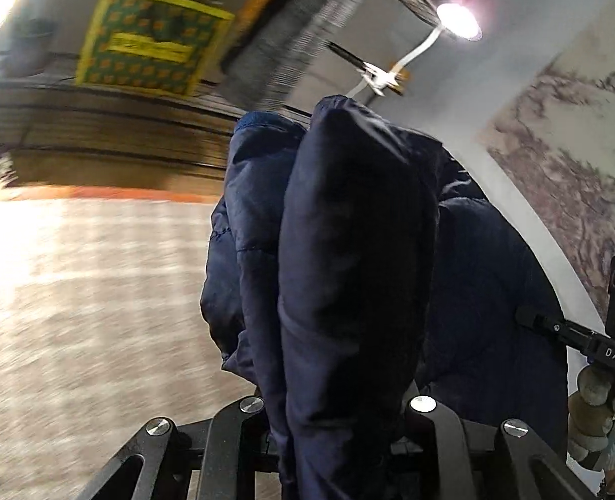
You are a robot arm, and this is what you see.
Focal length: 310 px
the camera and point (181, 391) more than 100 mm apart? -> Yes.
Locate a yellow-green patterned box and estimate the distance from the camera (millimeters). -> (149, 41), 531 mm
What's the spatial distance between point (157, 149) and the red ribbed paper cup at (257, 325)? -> Not in frame.
